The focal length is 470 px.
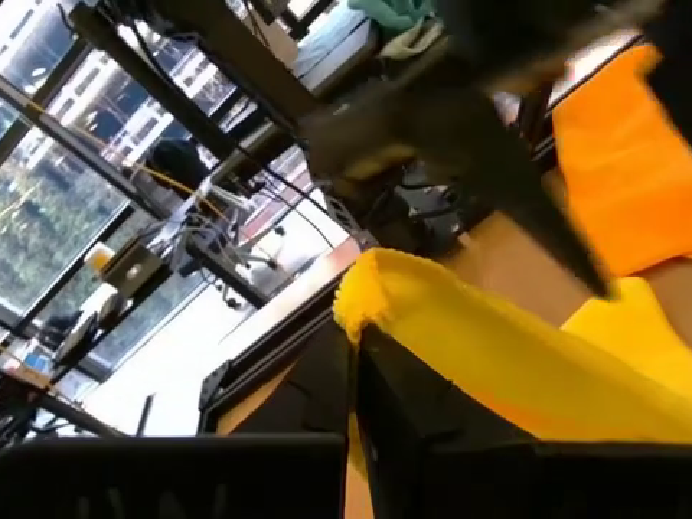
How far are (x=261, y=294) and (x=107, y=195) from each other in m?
1.639

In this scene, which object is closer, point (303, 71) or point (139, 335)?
point (303, 71)

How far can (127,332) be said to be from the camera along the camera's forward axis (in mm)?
3693

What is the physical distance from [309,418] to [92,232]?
3788mm

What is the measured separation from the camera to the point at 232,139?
1.032 meters

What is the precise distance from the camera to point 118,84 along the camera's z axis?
2853mm

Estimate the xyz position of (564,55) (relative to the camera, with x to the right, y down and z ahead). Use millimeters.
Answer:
(72, -67, 159)

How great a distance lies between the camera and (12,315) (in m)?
3.534

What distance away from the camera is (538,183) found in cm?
15.7

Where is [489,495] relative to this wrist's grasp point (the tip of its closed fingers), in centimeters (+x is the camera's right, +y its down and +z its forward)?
(1.1, 0.1, -6.7)

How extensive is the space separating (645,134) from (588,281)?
0.327 metres

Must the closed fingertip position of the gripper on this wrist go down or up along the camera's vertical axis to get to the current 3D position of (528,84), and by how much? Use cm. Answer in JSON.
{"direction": "up", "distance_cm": 8.1}

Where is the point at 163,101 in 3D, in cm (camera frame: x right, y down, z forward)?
(-38.7, -33.4, 96.3)

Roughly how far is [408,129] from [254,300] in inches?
89.83

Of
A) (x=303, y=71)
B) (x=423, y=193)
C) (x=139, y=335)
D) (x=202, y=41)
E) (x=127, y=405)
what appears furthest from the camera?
(x=139, y=335)

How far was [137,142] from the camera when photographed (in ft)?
9.990

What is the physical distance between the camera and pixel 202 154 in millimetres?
2993

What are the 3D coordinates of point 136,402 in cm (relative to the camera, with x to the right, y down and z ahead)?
(-149.6, 102.2, 320.3)

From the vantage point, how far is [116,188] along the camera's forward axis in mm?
3187

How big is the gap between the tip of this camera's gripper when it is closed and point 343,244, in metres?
0.592

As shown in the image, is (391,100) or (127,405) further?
(127,405)

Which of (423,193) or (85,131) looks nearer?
(423,193)

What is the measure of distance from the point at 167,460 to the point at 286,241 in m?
3.217

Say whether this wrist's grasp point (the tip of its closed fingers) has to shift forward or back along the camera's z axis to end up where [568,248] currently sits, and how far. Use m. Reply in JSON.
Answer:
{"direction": "forward", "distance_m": 0.049}

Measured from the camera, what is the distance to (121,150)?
10.013 ft

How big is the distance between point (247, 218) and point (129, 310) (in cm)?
129.3

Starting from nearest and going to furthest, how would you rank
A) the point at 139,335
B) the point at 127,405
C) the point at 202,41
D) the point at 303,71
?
1. the point at 202,41
2. the point at 303,71
3. the point at 127,405
4. the point at 139,335
